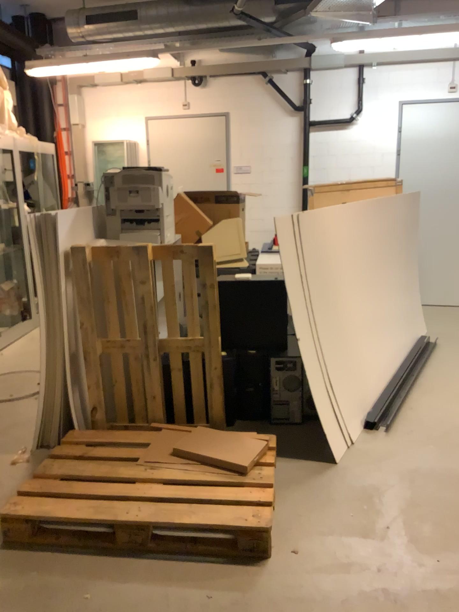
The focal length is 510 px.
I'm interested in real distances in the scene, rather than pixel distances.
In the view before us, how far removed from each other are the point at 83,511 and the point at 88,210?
6.22 ft

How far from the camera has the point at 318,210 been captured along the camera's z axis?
3.24 meters

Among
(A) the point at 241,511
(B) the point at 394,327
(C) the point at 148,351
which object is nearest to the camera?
(A) the point at 241,511

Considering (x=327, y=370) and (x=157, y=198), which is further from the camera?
(x=157, y=198)

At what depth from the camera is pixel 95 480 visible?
2.45 m

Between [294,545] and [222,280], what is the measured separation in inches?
65.6

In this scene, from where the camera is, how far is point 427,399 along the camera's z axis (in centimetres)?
362

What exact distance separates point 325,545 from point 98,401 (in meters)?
1.60

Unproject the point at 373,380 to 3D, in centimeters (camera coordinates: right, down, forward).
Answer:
(105, 59, 371)

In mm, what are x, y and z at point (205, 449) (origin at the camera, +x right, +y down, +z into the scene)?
(-119, 778, 2654)

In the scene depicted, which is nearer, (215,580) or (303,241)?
(215,580)

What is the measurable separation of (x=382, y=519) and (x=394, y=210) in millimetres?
2810

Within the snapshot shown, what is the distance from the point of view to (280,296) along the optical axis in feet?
10.7

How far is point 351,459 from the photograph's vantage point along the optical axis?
2859mm

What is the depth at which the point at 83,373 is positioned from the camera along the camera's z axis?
9.94 feet

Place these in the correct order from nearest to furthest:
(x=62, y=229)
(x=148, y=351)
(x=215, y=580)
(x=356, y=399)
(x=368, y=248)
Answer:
(x=215, y=580)
(x=62, y=229)
(x=148, y=351)
(x=356, y=399)
(x=368, y=248)

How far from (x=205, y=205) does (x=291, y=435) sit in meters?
2.43

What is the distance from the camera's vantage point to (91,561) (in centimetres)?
213

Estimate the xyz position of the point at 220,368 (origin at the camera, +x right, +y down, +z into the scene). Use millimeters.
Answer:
(-55, 444, 3297)

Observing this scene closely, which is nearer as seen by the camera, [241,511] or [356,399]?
[241,511]

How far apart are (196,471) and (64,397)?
1.03 meters

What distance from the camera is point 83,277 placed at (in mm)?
2992

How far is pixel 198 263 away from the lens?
2846mm
